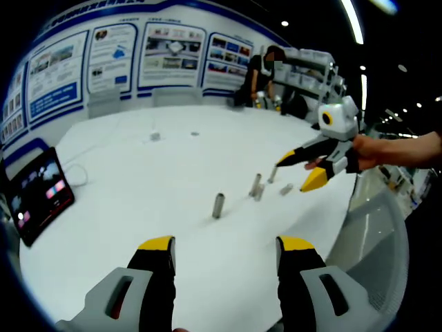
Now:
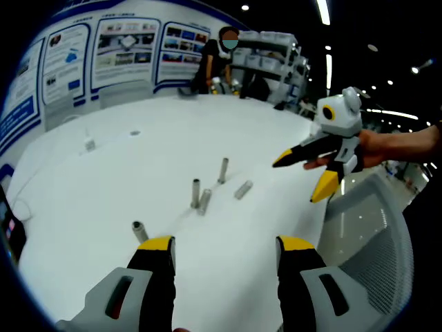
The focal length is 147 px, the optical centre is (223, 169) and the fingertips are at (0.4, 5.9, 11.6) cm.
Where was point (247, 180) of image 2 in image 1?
[289, 184]
